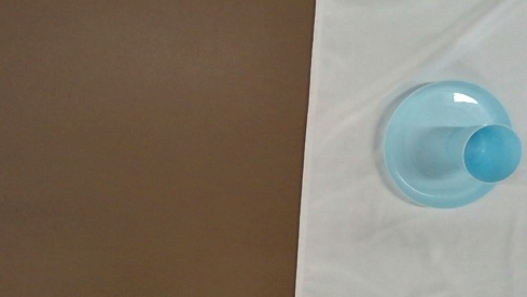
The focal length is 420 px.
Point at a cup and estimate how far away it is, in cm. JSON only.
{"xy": [493, 151], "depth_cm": 54.7}
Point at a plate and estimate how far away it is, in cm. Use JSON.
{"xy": [419, 149], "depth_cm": 60.8}
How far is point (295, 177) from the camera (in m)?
0.629
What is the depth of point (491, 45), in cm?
57.9
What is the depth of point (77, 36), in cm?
60.5
